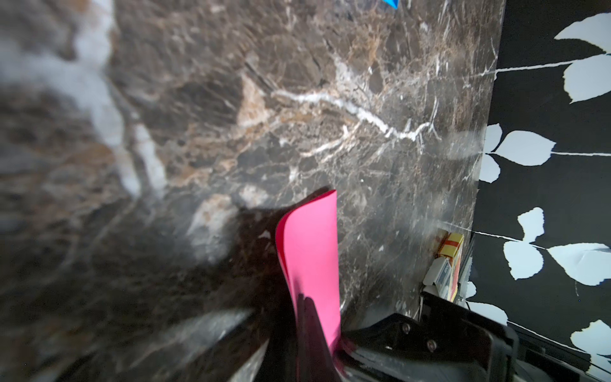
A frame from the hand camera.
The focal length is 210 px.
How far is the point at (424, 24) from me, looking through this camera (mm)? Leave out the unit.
159
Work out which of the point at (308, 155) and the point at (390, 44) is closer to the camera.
point at (308, 155)
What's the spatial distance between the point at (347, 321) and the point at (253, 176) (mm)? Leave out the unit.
120
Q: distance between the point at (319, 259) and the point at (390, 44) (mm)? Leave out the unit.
125
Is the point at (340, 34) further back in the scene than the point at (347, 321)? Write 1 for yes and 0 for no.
0
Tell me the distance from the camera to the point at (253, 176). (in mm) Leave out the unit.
76
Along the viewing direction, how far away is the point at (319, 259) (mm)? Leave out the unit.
107
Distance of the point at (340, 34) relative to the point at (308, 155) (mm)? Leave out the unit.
54
